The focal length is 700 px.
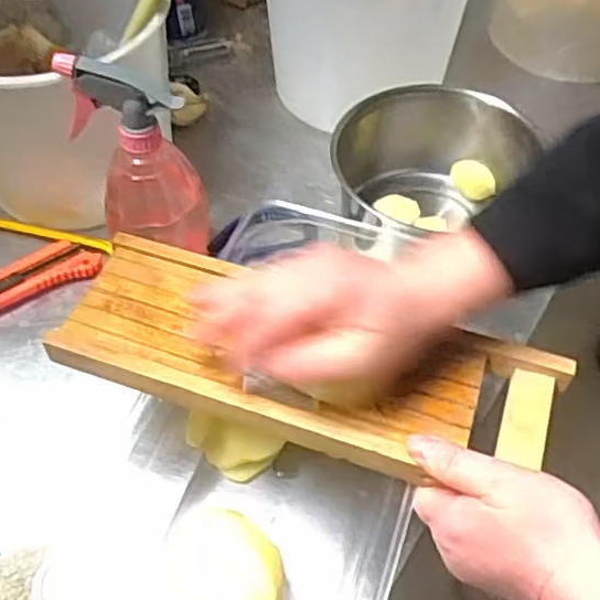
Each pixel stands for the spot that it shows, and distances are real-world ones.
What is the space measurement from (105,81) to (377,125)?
0.255m

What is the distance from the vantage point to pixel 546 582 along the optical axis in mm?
332

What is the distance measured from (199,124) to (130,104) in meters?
0.227

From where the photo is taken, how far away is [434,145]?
0.660m

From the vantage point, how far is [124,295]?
1.470 ft

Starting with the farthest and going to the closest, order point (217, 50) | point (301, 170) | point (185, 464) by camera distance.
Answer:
point (217, 50), point (301, 170), point (185, 464)

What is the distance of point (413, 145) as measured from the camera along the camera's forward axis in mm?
657

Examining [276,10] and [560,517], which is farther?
[276,10]

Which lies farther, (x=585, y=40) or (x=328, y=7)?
(x=585, y=40)

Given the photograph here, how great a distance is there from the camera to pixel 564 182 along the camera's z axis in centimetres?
37.9

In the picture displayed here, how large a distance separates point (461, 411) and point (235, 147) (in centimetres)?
40.1

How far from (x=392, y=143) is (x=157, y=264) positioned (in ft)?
0.951

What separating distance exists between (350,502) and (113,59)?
36.1cm

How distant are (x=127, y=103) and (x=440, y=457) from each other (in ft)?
1.053

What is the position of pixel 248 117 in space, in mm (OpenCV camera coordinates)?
(-55, -193, 738)

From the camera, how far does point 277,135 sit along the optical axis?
0.728 metres

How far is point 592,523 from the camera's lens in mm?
334

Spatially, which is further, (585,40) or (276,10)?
(585,40)

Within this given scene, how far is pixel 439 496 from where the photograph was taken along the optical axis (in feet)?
1.229

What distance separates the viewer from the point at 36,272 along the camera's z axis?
1.932 ft

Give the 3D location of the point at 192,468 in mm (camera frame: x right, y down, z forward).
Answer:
(-79, 123, 508)

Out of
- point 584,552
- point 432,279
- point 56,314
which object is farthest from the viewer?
point 56,314

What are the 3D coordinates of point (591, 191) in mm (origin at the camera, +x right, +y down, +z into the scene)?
(150, -56, 367)
